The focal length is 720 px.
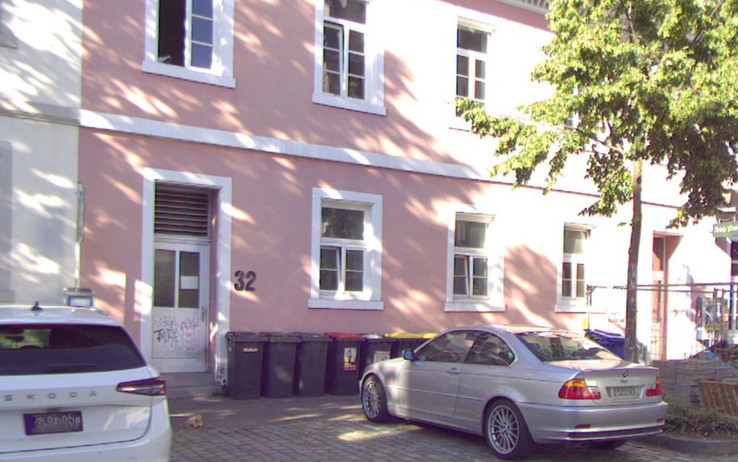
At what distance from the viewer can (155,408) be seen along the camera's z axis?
4978mm

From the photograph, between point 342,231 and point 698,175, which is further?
point 342,231

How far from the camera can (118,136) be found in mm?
11684

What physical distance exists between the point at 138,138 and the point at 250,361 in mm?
3859

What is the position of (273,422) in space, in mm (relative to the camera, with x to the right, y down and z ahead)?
(-1226, 2372, 9144)

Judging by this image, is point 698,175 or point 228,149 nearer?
point 698,175

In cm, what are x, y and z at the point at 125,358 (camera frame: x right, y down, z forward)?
(-167, 84, 494)

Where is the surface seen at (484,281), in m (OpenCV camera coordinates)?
(2.44, 1.03, 15.22)

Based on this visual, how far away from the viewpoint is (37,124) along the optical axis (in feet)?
36.4

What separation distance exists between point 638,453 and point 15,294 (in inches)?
348

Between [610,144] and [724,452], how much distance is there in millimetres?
4613

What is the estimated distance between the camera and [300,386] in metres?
12.1

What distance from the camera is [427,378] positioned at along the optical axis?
8597 mm

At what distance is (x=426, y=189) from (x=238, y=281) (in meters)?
4.27

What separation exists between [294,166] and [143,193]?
2.69 meters

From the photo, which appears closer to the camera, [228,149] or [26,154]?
[26,154]

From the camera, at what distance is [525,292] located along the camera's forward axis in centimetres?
1550

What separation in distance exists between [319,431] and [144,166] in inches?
217

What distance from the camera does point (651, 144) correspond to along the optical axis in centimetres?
1092

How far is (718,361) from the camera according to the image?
38.2ft

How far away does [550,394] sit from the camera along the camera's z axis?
7018 millimetres

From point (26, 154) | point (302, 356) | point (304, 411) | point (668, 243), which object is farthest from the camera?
point (668, 243)

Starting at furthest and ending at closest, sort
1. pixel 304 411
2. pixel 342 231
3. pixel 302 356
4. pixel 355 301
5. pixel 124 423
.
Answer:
pixel 342 231, pixel 355 301, pixel 302 356, pixel 304 411, pixel 124 423
